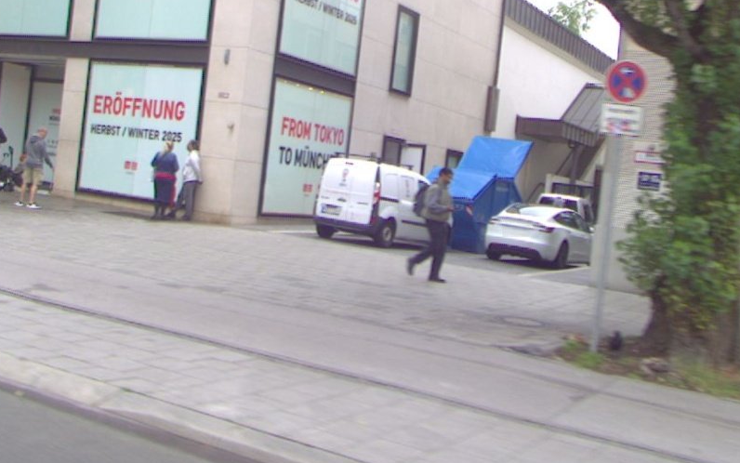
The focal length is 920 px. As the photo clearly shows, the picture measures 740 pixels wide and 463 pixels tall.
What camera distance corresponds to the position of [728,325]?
8.90m

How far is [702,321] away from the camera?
29.0 feet

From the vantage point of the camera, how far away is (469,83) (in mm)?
31433

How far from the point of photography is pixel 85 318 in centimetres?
826

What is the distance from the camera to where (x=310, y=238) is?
1961 centimetres

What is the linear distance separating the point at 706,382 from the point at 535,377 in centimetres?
172

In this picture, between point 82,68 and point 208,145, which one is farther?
point 82,68

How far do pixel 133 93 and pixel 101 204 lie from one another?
275 centimetres

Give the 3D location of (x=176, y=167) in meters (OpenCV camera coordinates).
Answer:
(-4.29, -1.37, 20.10)

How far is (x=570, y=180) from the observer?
37.7m

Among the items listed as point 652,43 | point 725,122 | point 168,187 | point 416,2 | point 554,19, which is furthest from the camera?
point 554,19

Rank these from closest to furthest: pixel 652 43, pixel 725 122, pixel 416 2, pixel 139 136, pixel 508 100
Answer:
pixel 725 122 < pixel 652 43 < pixel 139 136 < pixel 416 2 < pixel 508 100

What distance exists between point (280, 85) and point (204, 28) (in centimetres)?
215

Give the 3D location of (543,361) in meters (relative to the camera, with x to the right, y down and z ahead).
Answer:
(1.62, 1.17, 8.76)

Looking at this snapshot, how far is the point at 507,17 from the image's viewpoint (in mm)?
33887

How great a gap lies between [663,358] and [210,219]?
45.4ft

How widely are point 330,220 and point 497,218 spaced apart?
4.17 meters

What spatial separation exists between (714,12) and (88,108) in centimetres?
1733

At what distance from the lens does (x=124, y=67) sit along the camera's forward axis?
2229 centimetres

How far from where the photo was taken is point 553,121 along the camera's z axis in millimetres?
35606

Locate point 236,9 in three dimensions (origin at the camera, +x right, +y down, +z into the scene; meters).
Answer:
(-3.06, -4.89, 20.66)

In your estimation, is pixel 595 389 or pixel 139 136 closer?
pixel 595 389

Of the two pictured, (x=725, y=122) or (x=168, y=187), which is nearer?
(x=725, y=122)
